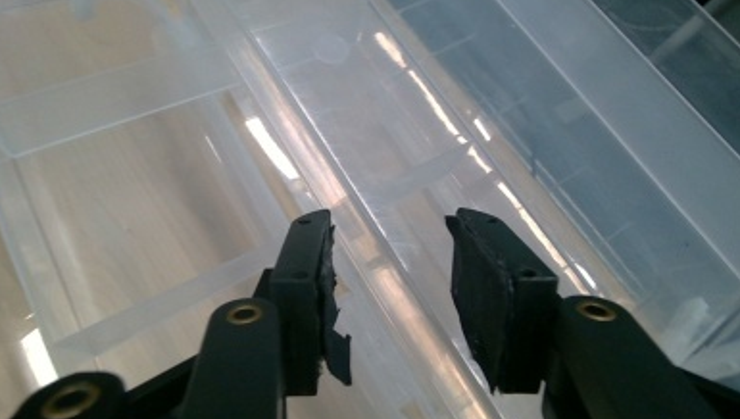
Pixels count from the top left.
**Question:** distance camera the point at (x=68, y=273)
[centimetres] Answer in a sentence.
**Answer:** In camera coordinates, the point at (x=68, y=273) has a depth of 25 centimetres.

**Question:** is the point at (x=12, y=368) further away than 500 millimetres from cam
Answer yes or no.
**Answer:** No.

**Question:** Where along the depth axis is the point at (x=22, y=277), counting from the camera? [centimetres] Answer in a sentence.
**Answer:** The range from the camera to the point at (x=22, y=277) is 24 centimetres.

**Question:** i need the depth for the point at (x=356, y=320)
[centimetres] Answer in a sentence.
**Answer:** The range from the camera to the point at (x=356, y=320) is 27 centimetres.

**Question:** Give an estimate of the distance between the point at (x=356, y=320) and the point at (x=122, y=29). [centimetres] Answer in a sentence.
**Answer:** From the point at (x=356, y=320) to the point at (x=122, y=29) it is 29 centimetres.

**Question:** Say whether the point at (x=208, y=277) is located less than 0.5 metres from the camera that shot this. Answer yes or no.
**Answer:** Yes.

